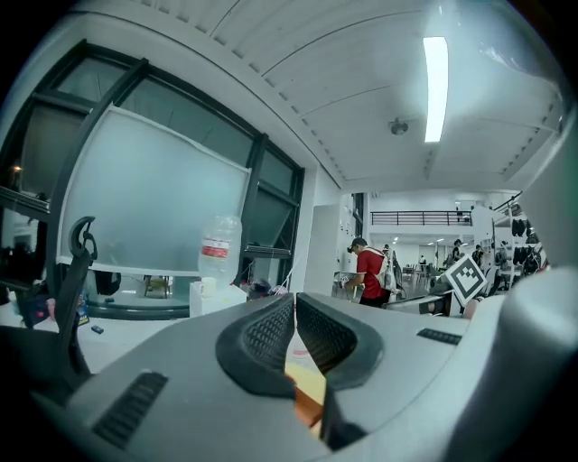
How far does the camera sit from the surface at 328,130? That's 166.7 centimetres.
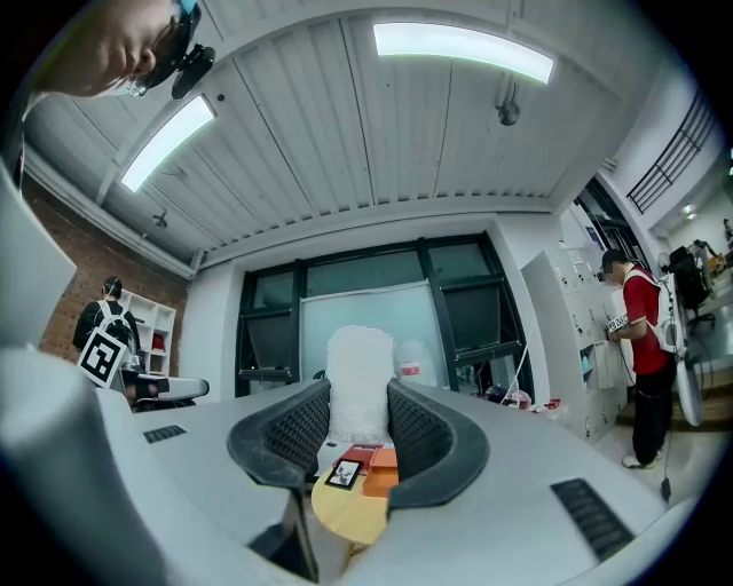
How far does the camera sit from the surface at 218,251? That's 213.5 centimetres.
